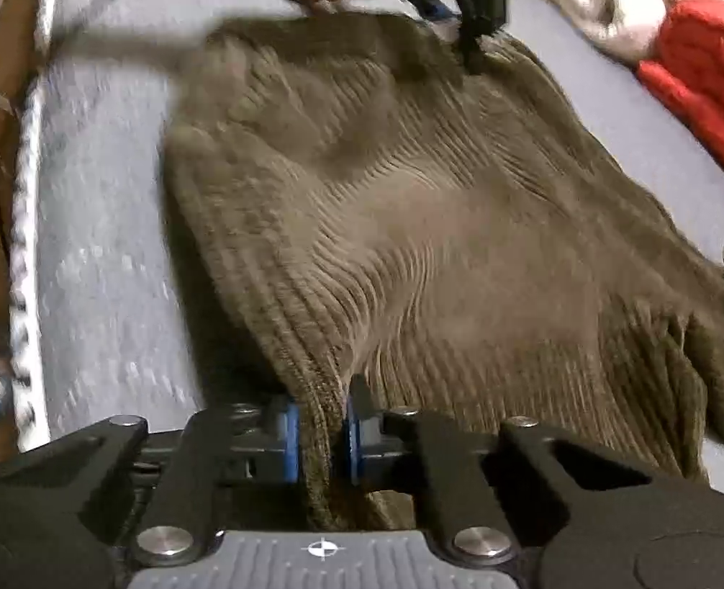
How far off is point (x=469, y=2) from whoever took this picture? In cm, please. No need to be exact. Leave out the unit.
35

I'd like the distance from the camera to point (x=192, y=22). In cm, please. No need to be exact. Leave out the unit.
39

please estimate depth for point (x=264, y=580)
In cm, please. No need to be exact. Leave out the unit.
5

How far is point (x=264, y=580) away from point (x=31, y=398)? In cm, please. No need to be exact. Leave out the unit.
17

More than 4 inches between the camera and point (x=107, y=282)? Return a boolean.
true

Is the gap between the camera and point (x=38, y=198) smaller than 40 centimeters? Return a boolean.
true

